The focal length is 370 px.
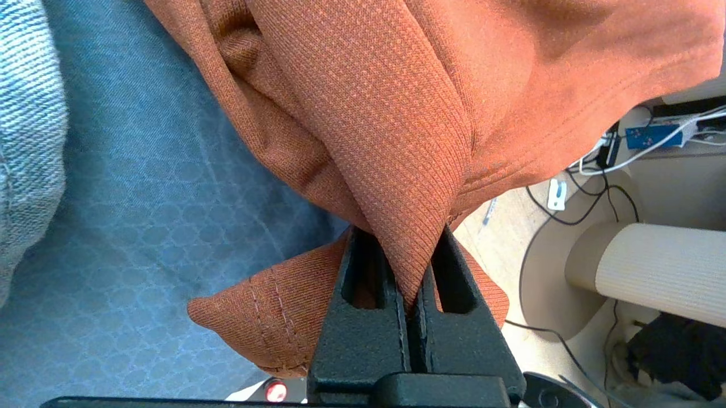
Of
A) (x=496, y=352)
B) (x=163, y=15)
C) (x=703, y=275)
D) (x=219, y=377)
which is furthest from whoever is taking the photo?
(x=703, y=275)

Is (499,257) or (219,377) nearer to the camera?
(219,377)

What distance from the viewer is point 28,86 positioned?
0.272 feet

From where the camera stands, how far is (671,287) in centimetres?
79.3

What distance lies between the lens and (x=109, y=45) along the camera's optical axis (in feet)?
0.341

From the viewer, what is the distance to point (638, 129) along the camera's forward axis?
99.6 centimetres

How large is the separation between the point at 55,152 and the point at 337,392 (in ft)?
0.290

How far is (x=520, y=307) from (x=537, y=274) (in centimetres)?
9.6

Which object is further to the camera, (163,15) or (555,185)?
(555,185)

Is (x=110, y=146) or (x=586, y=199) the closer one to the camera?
(x=110, y=146)

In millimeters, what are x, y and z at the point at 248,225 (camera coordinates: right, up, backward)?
(-43, -7, -139)

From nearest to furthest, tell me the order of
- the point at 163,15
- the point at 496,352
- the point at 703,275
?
the point at 496,352, the point at 163,15, the point at 703,275

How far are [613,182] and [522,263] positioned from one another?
38.6 cm

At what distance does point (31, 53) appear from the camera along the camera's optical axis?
3.30 inches

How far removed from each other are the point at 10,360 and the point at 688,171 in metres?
1.207

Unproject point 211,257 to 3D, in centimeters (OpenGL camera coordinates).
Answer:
(-5.5, -1.8, -13.3)

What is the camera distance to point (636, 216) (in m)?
1.039

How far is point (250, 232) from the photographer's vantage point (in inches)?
5.51

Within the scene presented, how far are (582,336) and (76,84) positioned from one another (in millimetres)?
1235

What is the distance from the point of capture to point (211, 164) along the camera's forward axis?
126mm

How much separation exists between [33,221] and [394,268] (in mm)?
87

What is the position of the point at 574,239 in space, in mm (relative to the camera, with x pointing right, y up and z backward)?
(572, -87, -986)

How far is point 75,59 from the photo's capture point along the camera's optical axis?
0.100m
